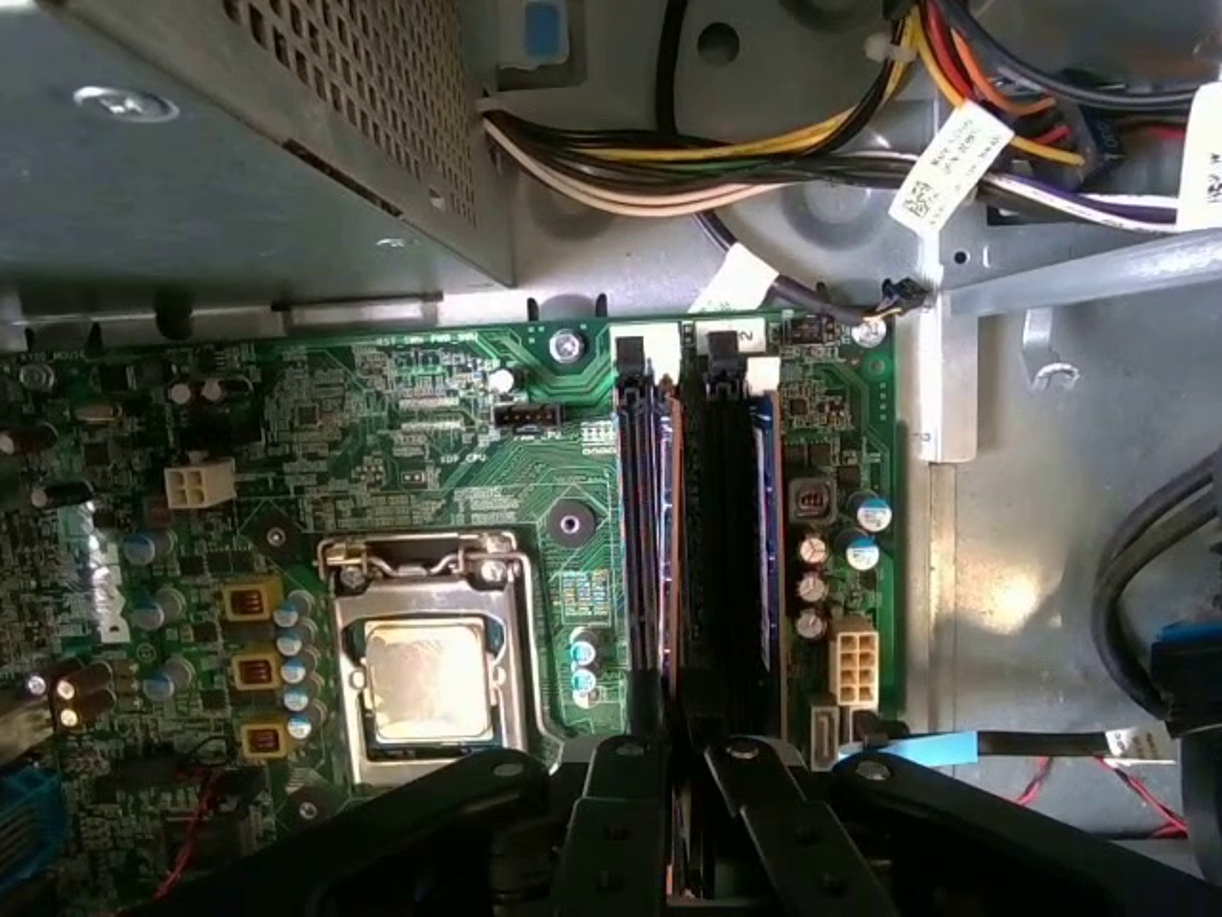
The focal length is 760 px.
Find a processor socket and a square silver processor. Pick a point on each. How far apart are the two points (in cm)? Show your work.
Processor socket: pixel (430, 610), depth ~ 18.8 cm
Square silver processor: pixel (426, 663), depth ~ 18.9 cm
Offset in the image plane ~ 1.4 cm
Depth offset = 18.9 - 18.8 = 0.1 cm
Total distance = sqrt(offset in the image plane**2 + depth offset**2) = sqrt(1.4**2 + 0.1**2) = 1.4 cm
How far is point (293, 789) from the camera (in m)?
0.200
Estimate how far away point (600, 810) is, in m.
0.094
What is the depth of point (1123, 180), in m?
0.167
